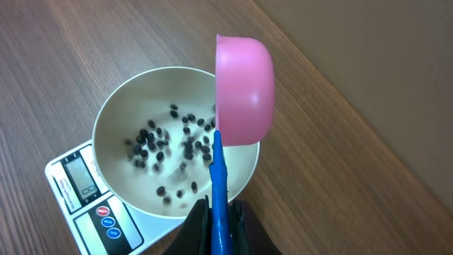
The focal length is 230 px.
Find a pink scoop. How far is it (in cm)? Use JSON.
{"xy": [244, 70], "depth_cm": 13.4}
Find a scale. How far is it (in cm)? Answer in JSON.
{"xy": [114, 229], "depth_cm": 25.9}
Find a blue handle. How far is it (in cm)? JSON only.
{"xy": [221, 238], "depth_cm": 7.3}
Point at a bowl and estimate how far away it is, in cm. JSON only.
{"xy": [164, 87], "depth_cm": 27.8}
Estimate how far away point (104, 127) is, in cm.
23.3
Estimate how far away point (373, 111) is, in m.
0.41
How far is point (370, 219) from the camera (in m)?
0.35
